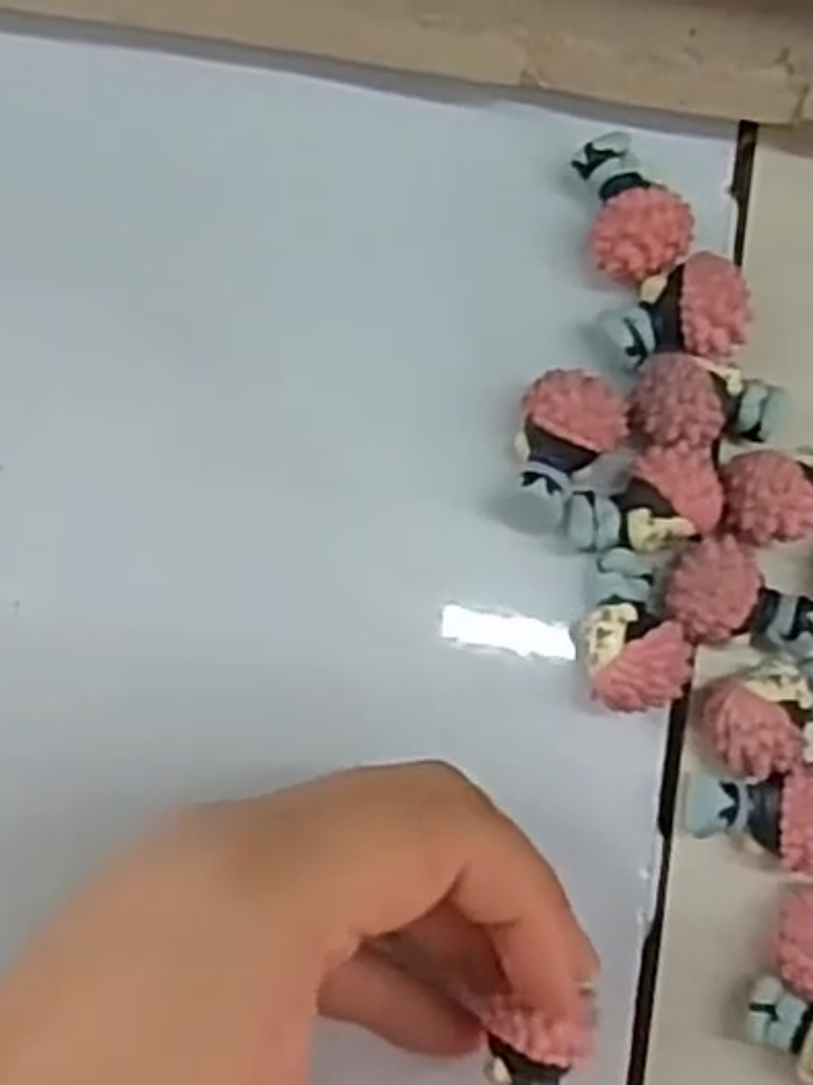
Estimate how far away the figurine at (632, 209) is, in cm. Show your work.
Opposite edges: (611, 132), (644, 282)
Real size ≈ 3.0 cm
Size in the image = √((644 − 611)² + (282 − 132)²) = 154 px
Focal length ≈ 1280 px
Distance from the camera = focal length × real size ÷ size in the image = 1280 × 3.0 ÷ 154 = 24.9 cm
